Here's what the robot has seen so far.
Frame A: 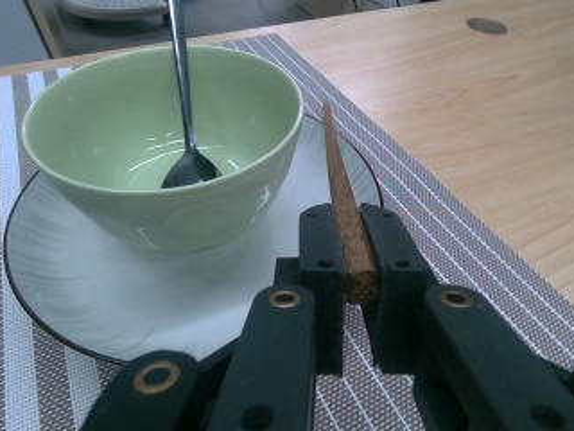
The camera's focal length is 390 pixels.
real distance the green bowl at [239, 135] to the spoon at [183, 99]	3.7 cm
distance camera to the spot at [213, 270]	19.6 cm
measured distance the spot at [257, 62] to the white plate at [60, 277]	14.4 cm
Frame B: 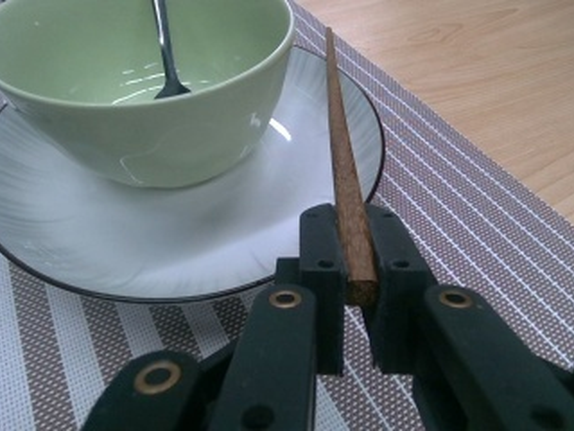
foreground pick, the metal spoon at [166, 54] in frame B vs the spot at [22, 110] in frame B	The spot at [22, 110] in frame B
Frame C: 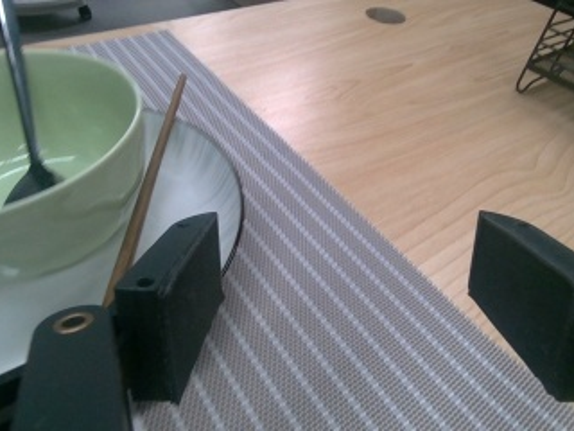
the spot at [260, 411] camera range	16.2 cm
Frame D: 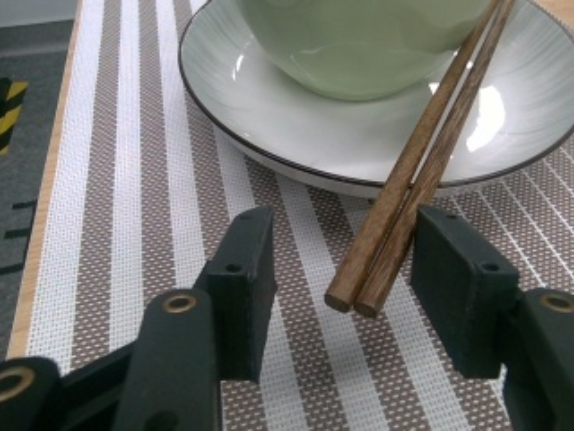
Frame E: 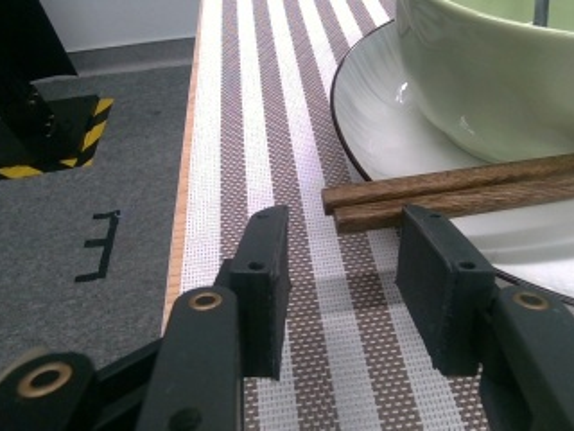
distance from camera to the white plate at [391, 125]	17.2 cm
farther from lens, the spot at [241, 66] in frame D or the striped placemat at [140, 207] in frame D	The spot at [241, 66] in frame D
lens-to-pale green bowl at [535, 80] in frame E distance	10.1 cm
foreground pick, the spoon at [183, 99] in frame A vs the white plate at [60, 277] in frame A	The white plate
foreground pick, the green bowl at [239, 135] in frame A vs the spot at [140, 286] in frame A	The spot at [140, 286] in frame A
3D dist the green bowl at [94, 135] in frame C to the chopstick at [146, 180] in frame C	5.1 cm
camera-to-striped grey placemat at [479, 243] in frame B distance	18.3 cm
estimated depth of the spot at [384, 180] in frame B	20.8 cm
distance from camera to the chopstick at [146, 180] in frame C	19.8 cm
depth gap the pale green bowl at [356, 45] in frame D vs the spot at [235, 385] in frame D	2.2 cm
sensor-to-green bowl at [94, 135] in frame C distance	22.1 cm
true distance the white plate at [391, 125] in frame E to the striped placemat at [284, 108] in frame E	6.0 cm
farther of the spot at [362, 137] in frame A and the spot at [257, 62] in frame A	The spot at [362, 137] in frame A
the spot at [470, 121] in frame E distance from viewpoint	12.8 cm
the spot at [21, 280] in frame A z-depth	16.3 cm
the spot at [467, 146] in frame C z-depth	29.5 cm
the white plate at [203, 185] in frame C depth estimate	22.8 cm
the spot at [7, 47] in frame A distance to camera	120.5 cm
